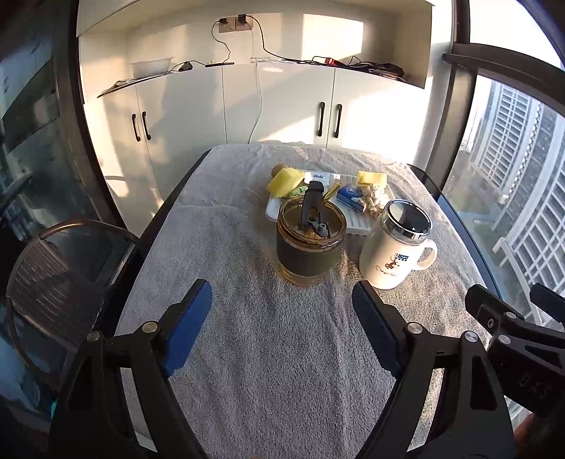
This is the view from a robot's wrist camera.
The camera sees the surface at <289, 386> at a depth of 0.205 metres.
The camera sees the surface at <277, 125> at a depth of 0.725 metres.
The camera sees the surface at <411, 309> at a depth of 0.276 metres.
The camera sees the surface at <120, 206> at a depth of 1.032 metres.
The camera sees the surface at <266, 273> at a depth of 0.326 metres.
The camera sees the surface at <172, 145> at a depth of 0.786 metres.
